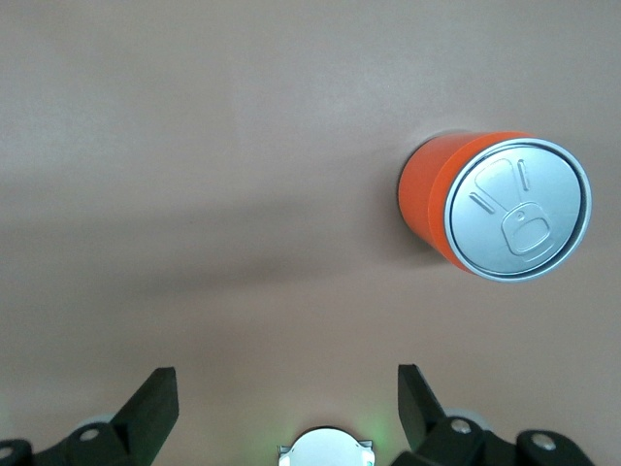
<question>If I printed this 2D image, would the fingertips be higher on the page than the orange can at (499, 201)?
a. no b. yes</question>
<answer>a</answer>
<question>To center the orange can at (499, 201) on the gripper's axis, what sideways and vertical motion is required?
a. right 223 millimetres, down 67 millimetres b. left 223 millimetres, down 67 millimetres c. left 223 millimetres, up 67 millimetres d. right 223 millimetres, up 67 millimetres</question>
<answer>d</answer>
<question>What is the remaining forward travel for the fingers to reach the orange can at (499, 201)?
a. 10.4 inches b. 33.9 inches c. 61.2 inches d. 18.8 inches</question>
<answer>a</answer>
